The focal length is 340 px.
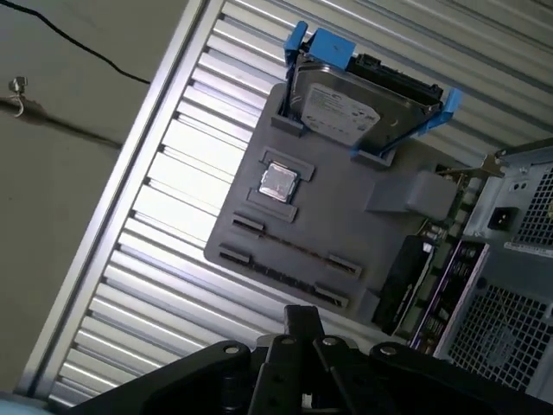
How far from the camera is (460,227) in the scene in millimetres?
379

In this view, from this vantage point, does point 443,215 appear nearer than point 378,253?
Yes

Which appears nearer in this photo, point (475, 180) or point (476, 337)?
point (476, 337)

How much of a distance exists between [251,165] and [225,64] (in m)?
0.116

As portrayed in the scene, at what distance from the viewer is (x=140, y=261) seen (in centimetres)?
37.4

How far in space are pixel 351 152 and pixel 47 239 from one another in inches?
46.83

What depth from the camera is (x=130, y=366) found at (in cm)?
37.4

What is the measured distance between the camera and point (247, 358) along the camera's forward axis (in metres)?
0.103

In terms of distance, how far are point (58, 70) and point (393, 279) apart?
1.304 meters

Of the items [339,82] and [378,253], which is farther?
[378,253]

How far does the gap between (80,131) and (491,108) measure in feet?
3.940

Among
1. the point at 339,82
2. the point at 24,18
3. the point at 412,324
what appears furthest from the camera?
the point at 24,18

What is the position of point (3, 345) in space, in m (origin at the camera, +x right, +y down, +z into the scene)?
(-0.970, 0.475, 1.197)

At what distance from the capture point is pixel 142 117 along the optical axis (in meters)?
0.370

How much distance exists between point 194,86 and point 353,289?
28.1cm

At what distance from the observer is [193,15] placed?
36.9 cm

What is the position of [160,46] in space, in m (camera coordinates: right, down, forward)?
(-0.394, -0.556, 1.143)

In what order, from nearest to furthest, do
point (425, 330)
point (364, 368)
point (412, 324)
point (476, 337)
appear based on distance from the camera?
point (364, 368) → point (476, 337) → point (425, 330) → point (412, 324)

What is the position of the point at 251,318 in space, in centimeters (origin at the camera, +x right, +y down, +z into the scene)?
(-2.8, 11.8, 37.4)

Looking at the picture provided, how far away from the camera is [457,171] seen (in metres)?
0.290

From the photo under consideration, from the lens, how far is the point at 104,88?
1.149 metres

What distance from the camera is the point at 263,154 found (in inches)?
14.09

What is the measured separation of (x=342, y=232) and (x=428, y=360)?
0.891 feet
